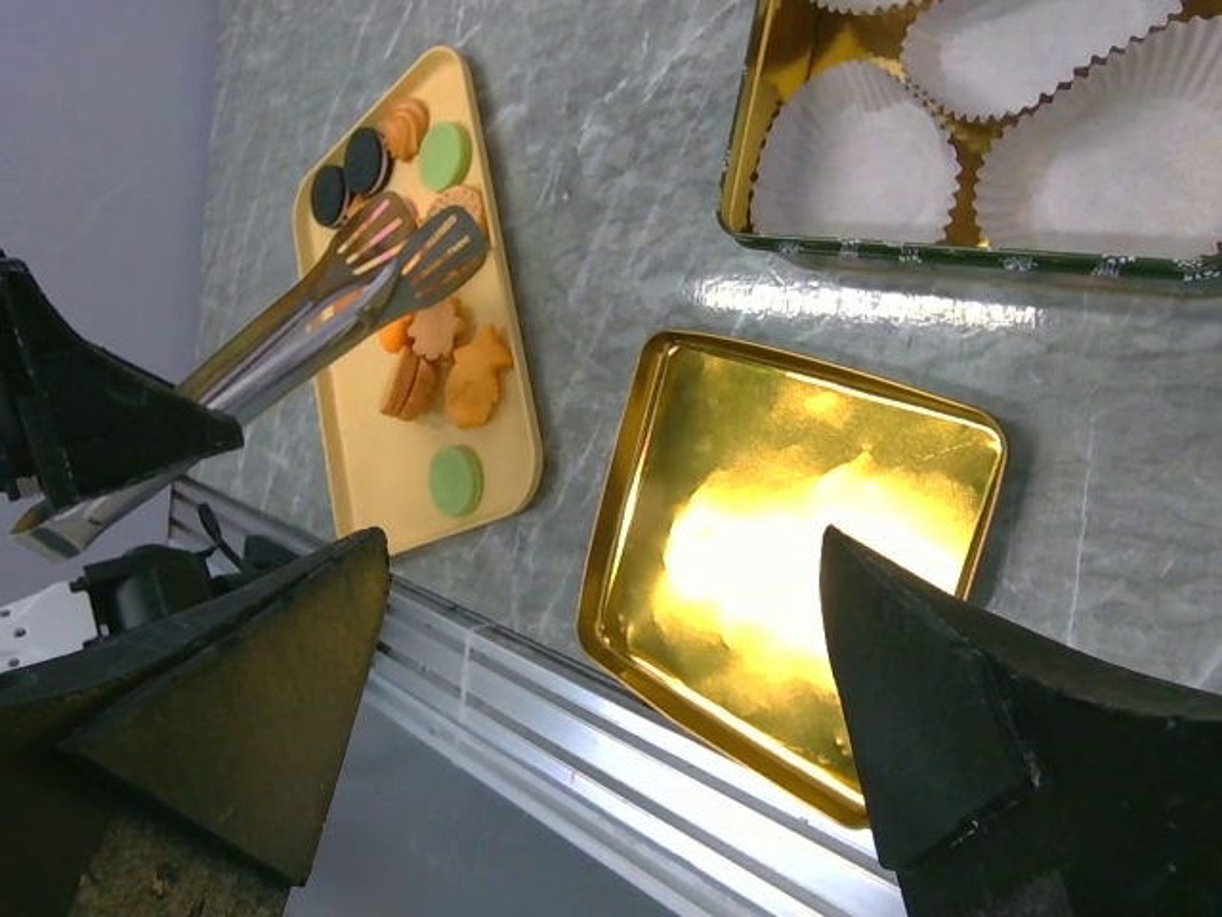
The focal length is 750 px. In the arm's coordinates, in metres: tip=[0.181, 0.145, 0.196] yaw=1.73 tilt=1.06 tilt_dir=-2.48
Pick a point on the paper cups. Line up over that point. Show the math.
Paper cups: pixel (860, 163)
Where the gripper would land: (935, 502)
Gap right in the picture ≈ -0.027 m
Gap up in the picture ≈ 0.136 m
Picture right, in the arm's axes = (cos(yaw), sin(yaw)) = (cos(1.73), sin(1.73)) = (-0.159, 0.987)
Picture up, in the arm's axes = (-sin(yaw), cos(yaw)) = (-0.987, -0.159)
Move = gap right · picture right + gap up · picture up = -0.027 · (-0.159, 0.987) + 0.136 · (-0.987, -0.159) = (-0.130, -0.048) m
Target = tip + move = (0.181, 0.145) + (-0.130, -0.048) = (0.051, 0.097) m
Length of the move = √((-0.130)² + (-0.048)²) = 0.139 m
Lined up before the move (within 0.02 m)? 0.139 ≥ 0.02, so no
